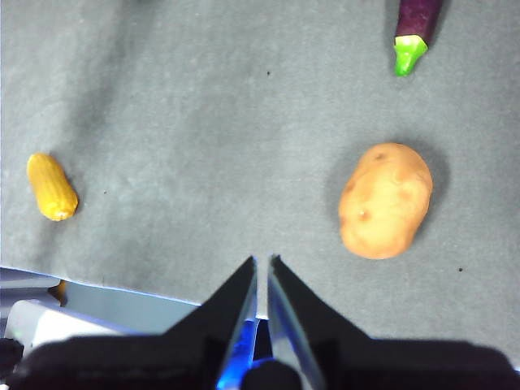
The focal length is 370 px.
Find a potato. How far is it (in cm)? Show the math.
Position in the image: (386, 201)
Edge pixels: (357, 254), (412, 149)
Size in the image = sqrt((412 - 357)**2 + (254 - 149)**2) = 119 px
Real size ~ 9.1 cm
Distance = focal length * real size / size in the image = 370 * 9.1 / 119 = 28.3 cm
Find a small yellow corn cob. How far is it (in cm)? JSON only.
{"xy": [53, 187], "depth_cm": 51.1}
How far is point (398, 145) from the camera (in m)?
0.287
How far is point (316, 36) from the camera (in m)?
0.383
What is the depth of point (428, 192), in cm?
27.3
